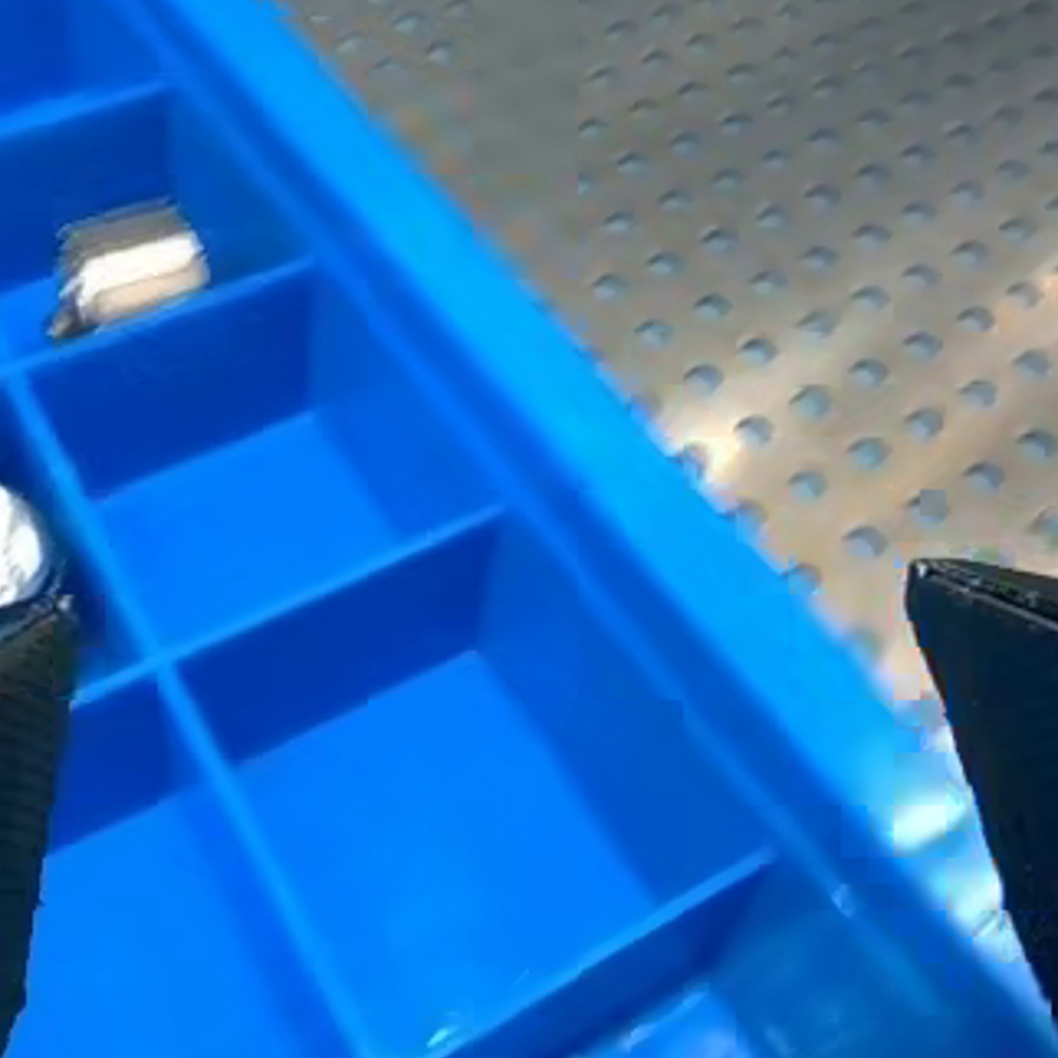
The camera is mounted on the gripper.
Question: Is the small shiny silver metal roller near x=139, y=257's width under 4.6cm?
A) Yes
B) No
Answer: A

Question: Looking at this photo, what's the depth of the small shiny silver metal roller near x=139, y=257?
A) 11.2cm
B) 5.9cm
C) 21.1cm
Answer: C

